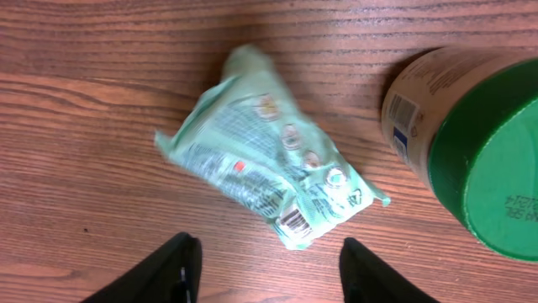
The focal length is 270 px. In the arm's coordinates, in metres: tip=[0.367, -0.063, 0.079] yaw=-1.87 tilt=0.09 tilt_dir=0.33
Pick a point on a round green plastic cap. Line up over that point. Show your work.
Round green plastic cap: at (482, 165)
Spot straight below the gripper: (272, 190)
Gap right in the picture ~ 0.064 m
Gap up in the picture ~ 0.033 m
Picture right, in the arm's axes = (cos(yaw), sin(yaw)) = (cos(-1.87), sin(-1.87)) = (-0.295, -0.956)
Picture up, in the arm's axes = (-sin(yaw), cos(yaw)) = (0.956, -0.295)
Move = gap right * picture right + gap up * picture up = 0.064 * (-0.295, -0.956) + 0.033 * (0.956, -0.295) = (0.013, -0.071) m
New position = tip + move = (0.367, -0.063) + (0.013, -0.071) = (0.380, -0.134) m
Distance to move = sqrt(0.013**2 + (-0.071)**2) = 0.072 m
Lined up before moving (within 0.02 m)? 0.072 >= 0.02, so no
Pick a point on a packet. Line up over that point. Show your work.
Packet: at (247, 142)
Spot straight below the gripper: (272, 190)
Gap right in the picture ~ -0.012 m
Gap up in the picture ~ 0.022 m
Picture right, in the arm's axes = (cos(yaw), sin(yaw)) = (cos(-1.87), sin(-1.87)) = (-0.295, -0.956)
Picture up, in the arm's axes = (-sin(yaw), cos(yaw)) = (0.956, -0.295)
Move = gap right * picture right + gap up * picture up = -0.012 * (-0.295, -0.956) + 0.022 * (0.956, -0.295) = (0.025, 0.005) m
New position = tip + move = (0.367, -0.063) + (0.025, 0.005) = (0.392, -0.058) m
Distance to move = sqrt(0.025**2 + 0.005**2) = 0.025 m
Lined up before moving (within 0.02 m)? 0.025 >= 0.02, so no
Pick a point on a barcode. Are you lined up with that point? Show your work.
Barcode: at (402, 110)
Spot straight below the gripper: (272, 190)
Gap right in the picture ~ 0.060 m
Gap up in the picture ~ 0.037 m
Picture right, in the arm's axes = (cos(yaw), sin(yaw)) = (cos(-1.87), sin(-1.87)) = (-0.295, -0.956)
Picture up, in the arm's axes = (-sin(yaw), cos(yaw)) = (0.956, -0.295)
Move = gap right * picture right + gap up * picture up = 0.060 * (-0.295, -0.956) + 0.037 * (0.956, -0.295) = (0.018, -0.068) m
New position = tip + move = (0.367, -0.063) + (0.018, -0.068) = (0.385, -0.131) m
Distance to move = sqrt(0.018**2 + (-0.068)**2) = 0.070 m
Lined up (within 0.02 m)? 0.070 >= 0.02, so no
